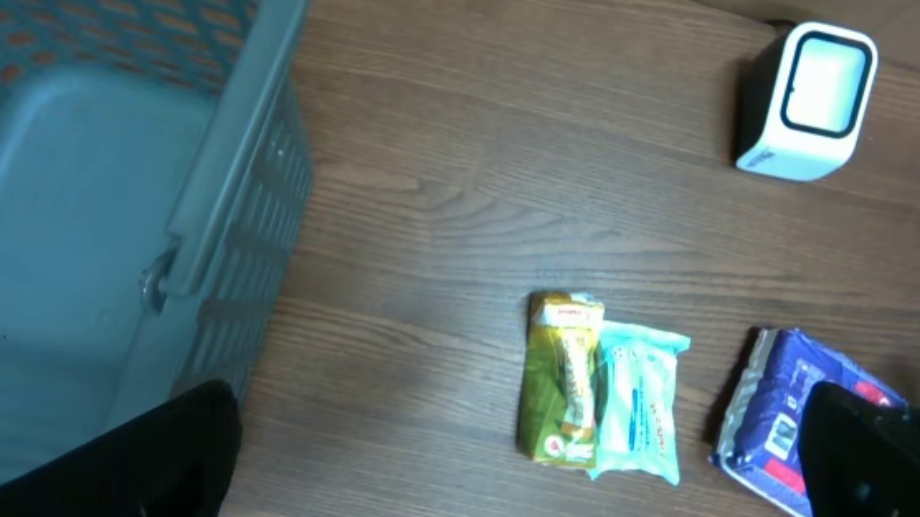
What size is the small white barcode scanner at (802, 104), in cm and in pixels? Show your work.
Real size ≈ 13.7 cm
Endpoints: (785, 177), (823, 23)
Size in pixels = sqrt((823 - 785)^2 + (177 - 23)^2) = 159 px
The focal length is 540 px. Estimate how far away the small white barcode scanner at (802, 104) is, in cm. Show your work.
Distance from the camera = focal length * real size / size in pixels = 540 * 13.7 / 159 = 46.5 cm
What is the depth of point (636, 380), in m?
0.443
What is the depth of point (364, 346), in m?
0.443
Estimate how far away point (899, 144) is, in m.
0.554
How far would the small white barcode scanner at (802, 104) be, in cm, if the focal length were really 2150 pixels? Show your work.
Distance from the camera = focal length * real size / size in pixels = 2150 * 13.7 / 159 = 185.3 cm
